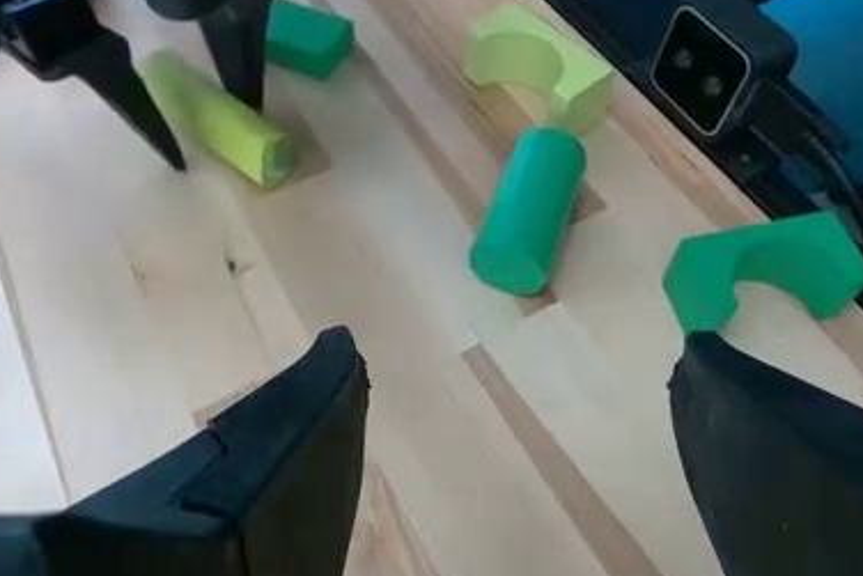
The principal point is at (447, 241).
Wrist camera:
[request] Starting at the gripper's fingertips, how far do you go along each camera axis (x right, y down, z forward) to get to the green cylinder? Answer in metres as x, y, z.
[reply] (0.018, -0.032, 0.159)
